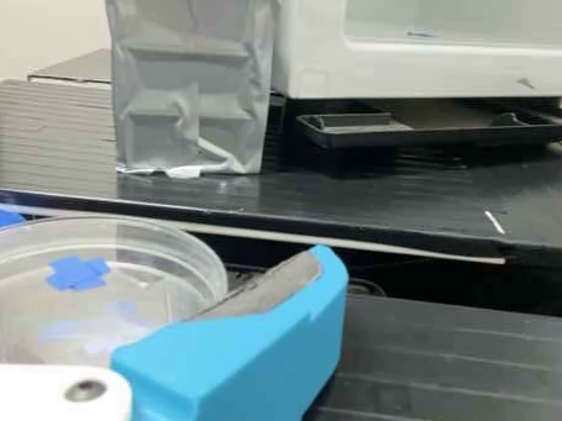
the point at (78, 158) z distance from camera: 334 mm
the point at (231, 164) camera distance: 322 mm
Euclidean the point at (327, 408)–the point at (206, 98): 201 mm
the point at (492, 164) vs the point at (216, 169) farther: the point at (492, 164)
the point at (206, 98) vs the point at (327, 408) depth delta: 152 mm
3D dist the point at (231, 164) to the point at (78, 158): 98 mm
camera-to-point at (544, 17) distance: 504 mm
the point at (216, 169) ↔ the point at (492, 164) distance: 192 mm
